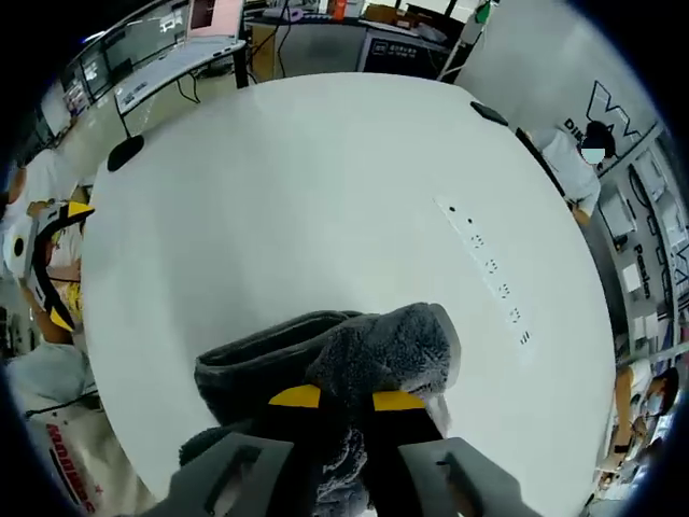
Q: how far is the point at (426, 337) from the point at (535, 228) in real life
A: The segment joining the point at (535, 228) and the point at (426, 337) has a length of 44.6 centimetres.
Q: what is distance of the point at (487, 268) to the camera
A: The point at (487, 268) has a depth from the camera of 27.7 centimetres.
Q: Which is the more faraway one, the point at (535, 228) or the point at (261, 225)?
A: Comparing how far the point at (535, 228) and the point at (261, 225) are from the camera, the farther is the point at (535, 228).
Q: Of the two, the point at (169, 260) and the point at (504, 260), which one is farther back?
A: Between the point at (169, 260) and the point at (504, 260), the more distant from the lens is the point at (504, 260).
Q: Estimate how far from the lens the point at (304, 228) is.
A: The point at (304, 228) sits 24.7 centimetres from the camera.
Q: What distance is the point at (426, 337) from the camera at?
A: Measured from the camera, the point at (426, 337) is 10.0 centimetres away.
